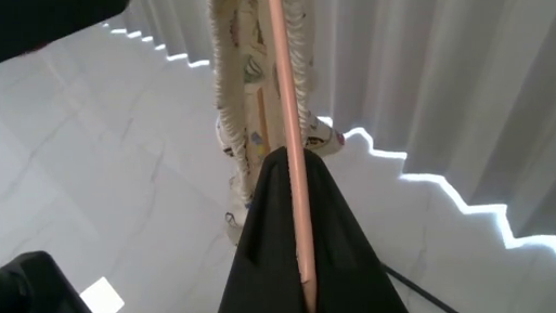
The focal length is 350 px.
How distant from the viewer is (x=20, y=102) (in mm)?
2001

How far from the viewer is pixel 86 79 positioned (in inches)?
82.29

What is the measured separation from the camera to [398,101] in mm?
1429

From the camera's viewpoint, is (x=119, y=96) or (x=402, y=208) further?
(x=119, y=96)

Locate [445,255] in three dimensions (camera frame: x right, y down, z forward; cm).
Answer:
(56.8, 33.4, 119.8)

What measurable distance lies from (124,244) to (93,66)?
4.586 ft

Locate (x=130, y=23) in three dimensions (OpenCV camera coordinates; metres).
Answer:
(-1.034, -0.935, 2.417)

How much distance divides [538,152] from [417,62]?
1.639 feet

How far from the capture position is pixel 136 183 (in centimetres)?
151.1

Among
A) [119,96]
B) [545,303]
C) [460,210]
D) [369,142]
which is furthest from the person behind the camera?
[119,96]

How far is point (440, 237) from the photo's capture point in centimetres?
124.4

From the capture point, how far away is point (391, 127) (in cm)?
150.2

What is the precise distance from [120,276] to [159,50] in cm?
151.9

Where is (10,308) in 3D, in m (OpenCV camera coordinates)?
(-0.317, 0.179, 0.388)

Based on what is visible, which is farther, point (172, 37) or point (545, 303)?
point (172, 37)

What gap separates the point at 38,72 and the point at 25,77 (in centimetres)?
8.5

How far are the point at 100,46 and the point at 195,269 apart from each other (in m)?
1.860

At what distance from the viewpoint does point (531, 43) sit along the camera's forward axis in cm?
104.4

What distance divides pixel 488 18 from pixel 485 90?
9.31 inches

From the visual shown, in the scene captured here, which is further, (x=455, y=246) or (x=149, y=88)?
(x=149, y=88)

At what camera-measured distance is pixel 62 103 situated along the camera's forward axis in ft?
6.402

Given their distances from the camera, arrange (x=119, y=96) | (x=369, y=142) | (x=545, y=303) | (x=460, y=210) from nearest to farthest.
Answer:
(x=545, y=303) < (x=460, y=210) < (x=369, y=142) < (x=119, y=96)

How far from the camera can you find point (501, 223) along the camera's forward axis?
1.260 metres
